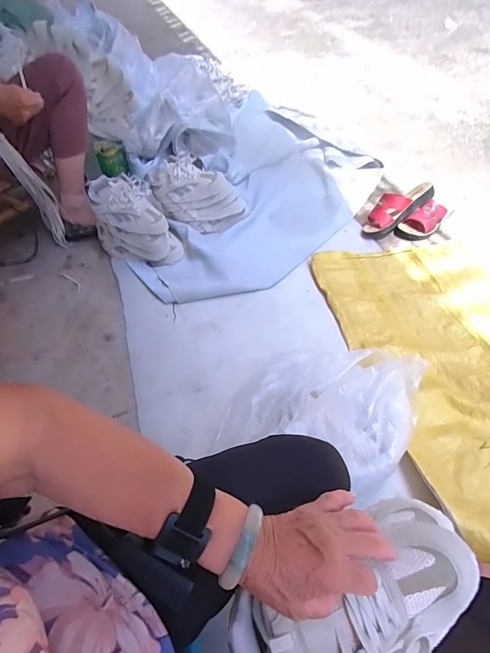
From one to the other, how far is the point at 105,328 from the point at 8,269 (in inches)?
18.59

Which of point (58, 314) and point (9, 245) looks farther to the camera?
point (9, 245)

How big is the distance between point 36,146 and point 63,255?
316 millimetres

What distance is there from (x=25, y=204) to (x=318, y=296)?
3.103 ft

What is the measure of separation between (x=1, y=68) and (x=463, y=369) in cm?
140.4

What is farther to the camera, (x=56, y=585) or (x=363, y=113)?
(x=363, y=113)

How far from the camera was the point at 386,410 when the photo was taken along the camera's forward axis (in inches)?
27.63

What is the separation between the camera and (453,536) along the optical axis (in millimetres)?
358

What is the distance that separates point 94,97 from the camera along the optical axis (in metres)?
1.147

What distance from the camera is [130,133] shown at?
1247mm

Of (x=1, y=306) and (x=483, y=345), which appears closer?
(x=483, y=345)

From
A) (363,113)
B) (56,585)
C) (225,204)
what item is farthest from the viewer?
(363,113)

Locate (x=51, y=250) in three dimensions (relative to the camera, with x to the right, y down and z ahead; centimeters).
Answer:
(-63.7, -24.7, 124.0)

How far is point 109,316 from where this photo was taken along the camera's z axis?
106.9 centimetres

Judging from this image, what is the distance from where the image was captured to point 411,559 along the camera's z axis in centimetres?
34.4

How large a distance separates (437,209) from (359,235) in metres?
0.228

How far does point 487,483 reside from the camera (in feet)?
2.369

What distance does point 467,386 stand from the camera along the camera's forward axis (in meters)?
0.850

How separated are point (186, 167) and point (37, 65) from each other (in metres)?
0.430

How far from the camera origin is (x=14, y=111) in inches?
36.09

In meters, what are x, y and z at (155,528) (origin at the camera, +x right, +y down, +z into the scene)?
(-0.067, 0.152, 0.276)

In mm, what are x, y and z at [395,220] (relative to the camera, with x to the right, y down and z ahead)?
(452, -316, 1173)

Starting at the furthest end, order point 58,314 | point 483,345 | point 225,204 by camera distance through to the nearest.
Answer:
point 225,204
point 58,314
point 483,345
